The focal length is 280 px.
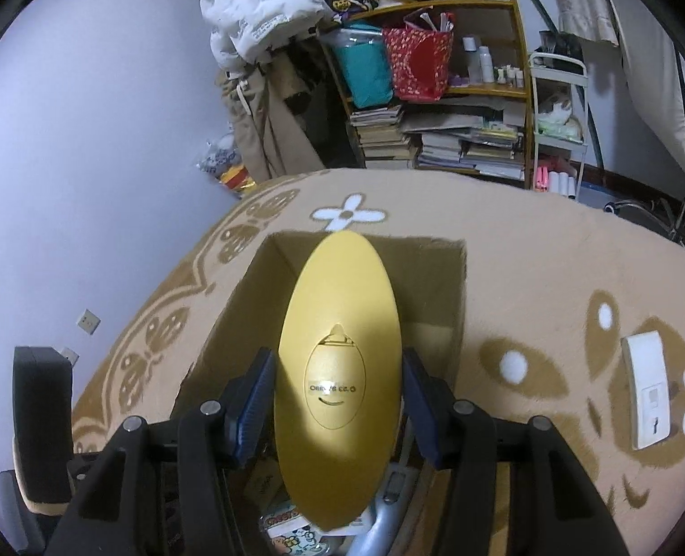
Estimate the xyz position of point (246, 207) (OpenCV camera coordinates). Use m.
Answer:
(-0.190, -0.141, 0.519)

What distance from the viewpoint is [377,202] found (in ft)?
1.235

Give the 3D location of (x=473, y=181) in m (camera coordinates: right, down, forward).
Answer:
(0.190, -0.139, 0.354)

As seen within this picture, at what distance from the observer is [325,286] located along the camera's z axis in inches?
4.84

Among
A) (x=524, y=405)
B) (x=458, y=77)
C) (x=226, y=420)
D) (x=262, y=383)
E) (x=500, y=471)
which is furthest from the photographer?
(x=458, y=77)

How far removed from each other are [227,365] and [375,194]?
314 millimetres

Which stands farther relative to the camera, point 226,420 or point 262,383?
point 262,383

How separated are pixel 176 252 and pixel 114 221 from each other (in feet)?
1.104

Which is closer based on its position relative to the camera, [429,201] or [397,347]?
[397,347]

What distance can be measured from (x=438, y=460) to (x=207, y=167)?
4.020 feet

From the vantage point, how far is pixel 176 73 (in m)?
0.794

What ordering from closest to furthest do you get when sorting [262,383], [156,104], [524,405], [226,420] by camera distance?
[226,420], [262,383], [524,405], [156,104]

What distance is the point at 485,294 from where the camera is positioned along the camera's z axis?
0.782 ft

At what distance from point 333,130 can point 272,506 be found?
4.045 ft

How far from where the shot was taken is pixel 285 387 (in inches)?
4.32

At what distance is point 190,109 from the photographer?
3.001 ft

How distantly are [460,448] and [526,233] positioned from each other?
0.293 meters

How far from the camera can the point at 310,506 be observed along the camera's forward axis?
91mm

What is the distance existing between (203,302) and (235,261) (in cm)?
7.9

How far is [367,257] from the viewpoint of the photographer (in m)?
0.127

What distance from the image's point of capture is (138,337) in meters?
0.363

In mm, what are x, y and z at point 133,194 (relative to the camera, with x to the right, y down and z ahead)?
(-837, -344, 849)
